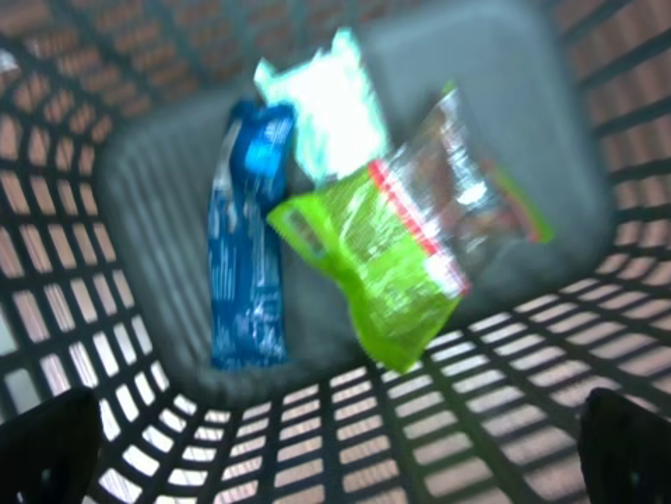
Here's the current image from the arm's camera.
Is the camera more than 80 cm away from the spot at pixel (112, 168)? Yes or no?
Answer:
no
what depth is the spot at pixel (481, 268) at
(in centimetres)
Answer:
Approximately 32.3 cm.
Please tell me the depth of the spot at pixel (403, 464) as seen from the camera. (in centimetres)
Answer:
Roughly 21.4 cm.
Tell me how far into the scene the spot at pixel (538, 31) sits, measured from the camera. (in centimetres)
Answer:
About 33.9 cm.
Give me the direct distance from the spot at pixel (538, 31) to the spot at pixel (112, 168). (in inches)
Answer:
My estimate is 13.2 in.
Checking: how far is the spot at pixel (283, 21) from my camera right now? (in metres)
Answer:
It's roughly 0.285 m from the lens.
